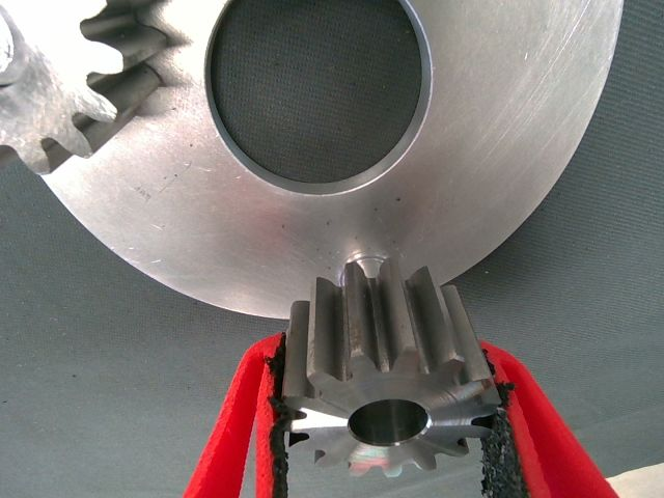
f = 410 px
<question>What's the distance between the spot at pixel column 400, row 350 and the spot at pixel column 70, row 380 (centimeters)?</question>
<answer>12.9</answer>
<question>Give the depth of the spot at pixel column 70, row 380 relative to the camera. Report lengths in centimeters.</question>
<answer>13.9</answer>
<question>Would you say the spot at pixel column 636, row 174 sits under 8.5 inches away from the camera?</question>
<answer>Yep</answer>
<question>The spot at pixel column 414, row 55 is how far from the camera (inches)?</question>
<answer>3.7</answer>
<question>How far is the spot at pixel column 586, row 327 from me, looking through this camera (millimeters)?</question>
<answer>154</answer>
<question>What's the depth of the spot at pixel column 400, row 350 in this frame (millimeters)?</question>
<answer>68</answer>
